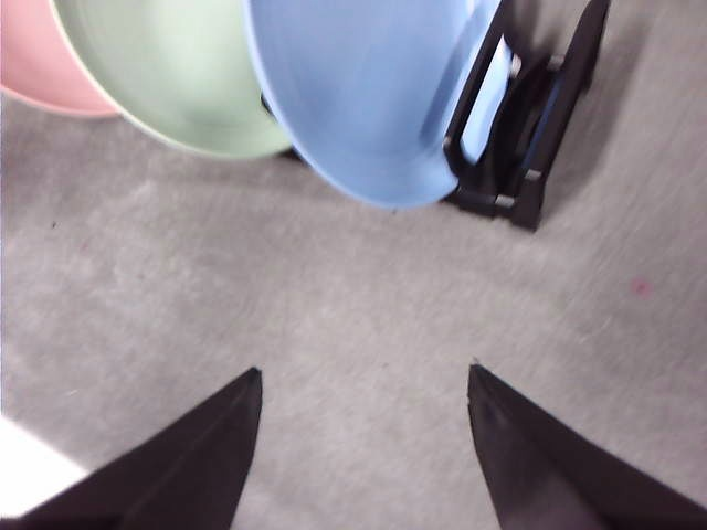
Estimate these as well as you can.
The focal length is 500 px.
Pixel (x=620, y=349) has a depth from the camera of 11.3 inches.
The segment joining pixel (x=230, y=114) and pixel (x=529, y=279) has a length of 9.0 inches.
In camera coordinates, pixel (x=230, y=114) has a depth of 13.6 inches.
Between pixel (x=620, y=349) and pixel (x=492, y=428), the distance is 8.8 inches.
In the real scene, pixel (x=669, y=332) and pixel (x=635, y=52) are separated by 7.3 inches, point to point.
Between pixel (x=529, y=279) and pixel (x=492, y=428), the object deeper in the scene is pixel (x=529, y=279).
Looking through the camera, pixel (x=635, y=52) is about 13.1 inches away.
Depth comparison of pixel (x=669, y=332) and pixel (x=288, y=99): the farther is pixel (x=669, y=332).
